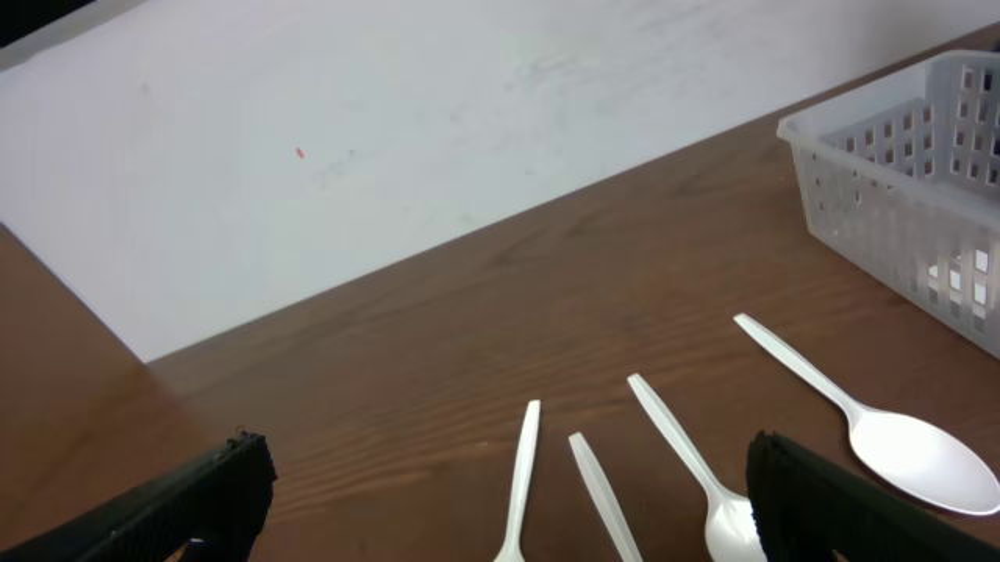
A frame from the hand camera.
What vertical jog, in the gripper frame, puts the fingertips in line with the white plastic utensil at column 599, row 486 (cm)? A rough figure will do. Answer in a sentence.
The up/down offset of the white plastic utensil at column 599, row 486 from the tool axis, in the tool frame, is 15 cm down.

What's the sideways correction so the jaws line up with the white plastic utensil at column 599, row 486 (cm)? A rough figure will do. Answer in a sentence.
For the fingers to line up with the white plastic utensil at column 599, row 486, the hand should shift 5 cm right.

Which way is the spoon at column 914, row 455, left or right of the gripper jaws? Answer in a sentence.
Aligning the TCP with the spoon at column 914, row 455 requires a shift to the right.

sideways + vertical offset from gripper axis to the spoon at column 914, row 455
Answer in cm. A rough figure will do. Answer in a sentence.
The alignment correction needed for the spoon at column 914, row 455 in the gripper frame is 18 cm right and 9 cm down.

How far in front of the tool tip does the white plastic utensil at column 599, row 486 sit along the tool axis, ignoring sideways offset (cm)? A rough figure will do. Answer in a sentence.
The forward distance from the fingertips along the gripper's axis to the white plastic utensil at column 599, row 486 is 13 cm.

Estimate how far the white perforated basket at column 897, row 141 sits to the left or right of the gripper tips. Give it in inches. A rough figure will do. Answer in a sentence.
The side-to-side move that centers the gripper on the white perforated basket at column 897, row 141 is 11 in right.

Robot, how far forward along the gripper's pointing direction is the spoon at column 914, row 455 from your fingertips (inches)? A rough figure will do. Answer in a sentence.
Depth-wise, along the approach, the spoon at column 914, row 455 lies in front of the fingers by 4 in.

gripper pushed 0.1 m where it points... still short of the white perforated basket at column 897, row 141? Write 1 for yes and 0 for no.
1

